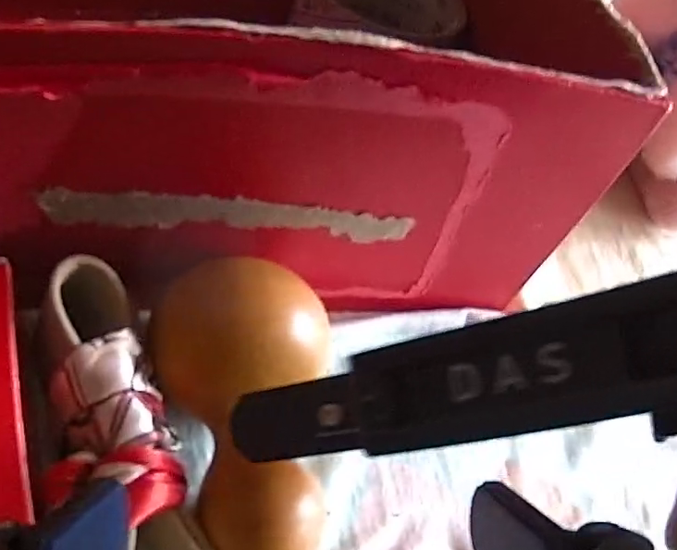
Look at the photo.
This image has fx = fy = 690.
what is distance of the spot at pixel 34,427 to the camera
~18.6 cm

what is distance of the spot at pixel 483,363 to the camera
~10.7 cm

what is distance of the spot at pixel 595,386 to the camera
~9.8 cm

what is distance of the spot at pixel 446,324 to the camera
~27.5 cm

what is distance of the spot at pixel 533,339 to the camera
~10.3 cm

